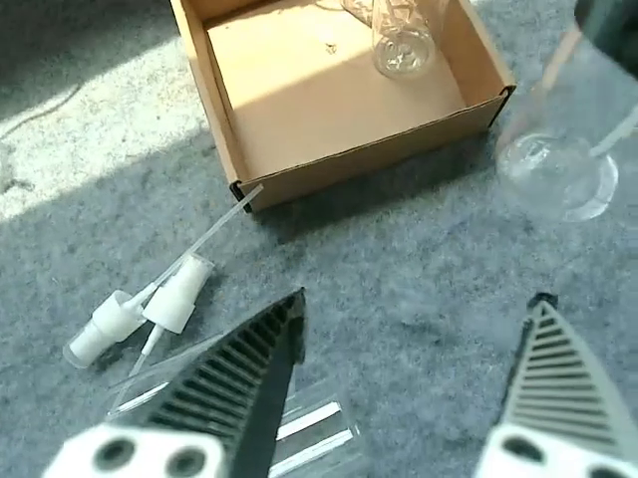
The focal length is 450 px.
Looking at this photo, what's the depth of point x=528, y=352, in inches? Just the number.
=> 3.9
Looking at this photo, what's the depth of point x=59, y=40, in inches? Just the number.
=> 12.5
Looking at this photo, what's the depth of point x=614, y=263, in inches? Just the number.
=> 9.2
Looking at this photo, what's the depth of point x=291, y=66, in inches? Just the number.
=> 11.4
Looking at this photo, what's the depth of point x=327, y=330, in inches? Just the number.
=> 9.4
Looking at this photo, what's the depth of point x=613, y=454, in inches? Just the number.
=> 2.8
